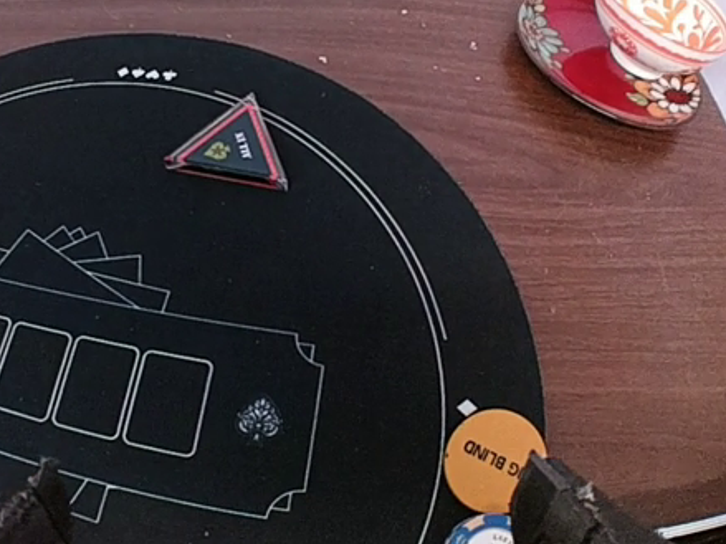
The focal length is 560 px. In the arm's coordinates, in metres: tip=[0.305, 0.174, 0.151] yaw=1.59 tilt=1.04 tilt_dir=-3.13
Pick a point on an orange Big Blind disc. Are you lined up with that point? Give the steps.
Orange Big Blind disc: pixel (490, 445)
Going straight down, the gripper lands at: (296, 530)
Offset right in the picture ≈ 0.087 m
Offset up in the picture ≈ 0.032 m
Picture right, in the arm's axes = (cos(yaw), sin(yaw)) = (cos(1.59), sin(1.59)) = (-0.019, 1.000)
Picture up, in the arm's axes = (-sin(yaw), cos(yaw)) = (-1.000, -0.019)
Move = offset right × picture right + offset up × picture up = 0.087 × (-0.019, 1.000) + 0.032 × (-1.000, -0.019) = (-0.034, 0.086) m
New position = tip + move = (0.305, 0.174) + (-0.034, 0.086) = (0.271, 0.260) m
Length of the move = √((-0.034)² + 0.086²) = 0.092 m
Lined up (within 0.02 m)? 0.092 ≥ 0.02, so no
